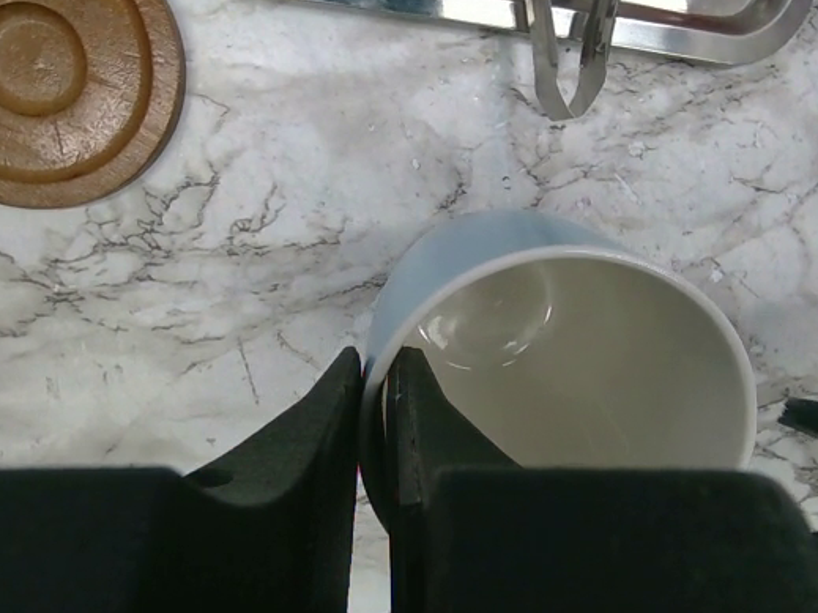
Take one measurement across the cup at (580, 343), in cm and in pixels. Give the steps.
True span ≈ 7.6 cm
Edges: (365, 376), (729, 322)
Apparent span = sqrt((729 - 365)^2 + (376 - 322)^2) = 368 px
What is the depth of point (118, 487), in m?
0.03
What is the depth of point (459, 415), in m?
0.10
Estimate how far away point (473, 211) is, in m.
0.27
